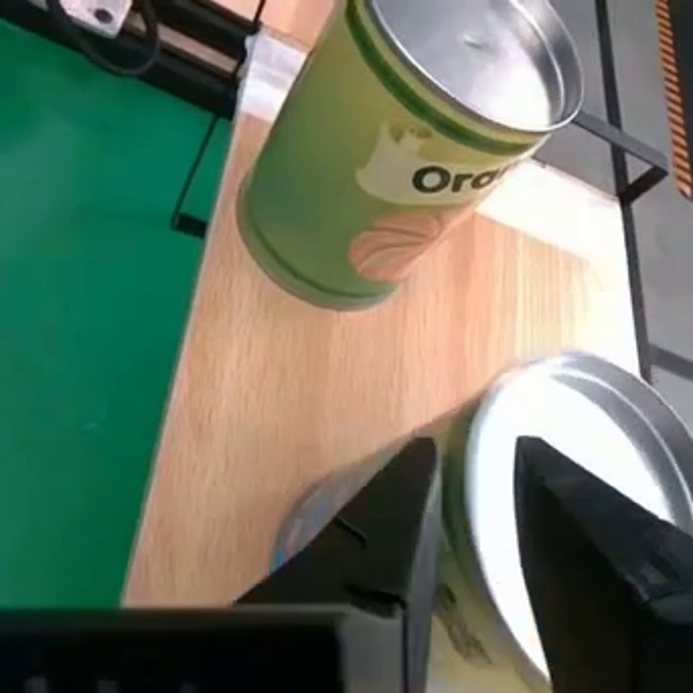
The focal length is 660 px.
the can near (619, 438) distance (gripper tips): 0.04 metres
